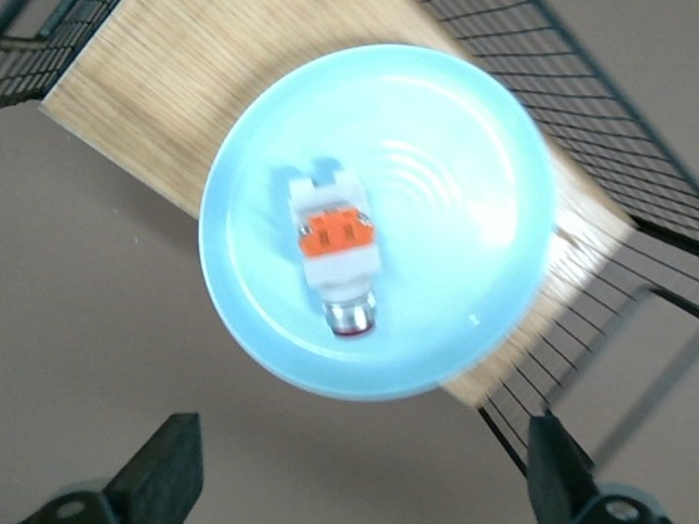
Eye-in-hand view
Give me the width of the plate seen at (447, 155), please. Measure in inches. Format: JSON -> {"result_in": 7.2}
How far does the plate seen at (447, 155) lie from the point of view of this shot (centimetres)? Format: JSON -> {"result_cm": 30.6}
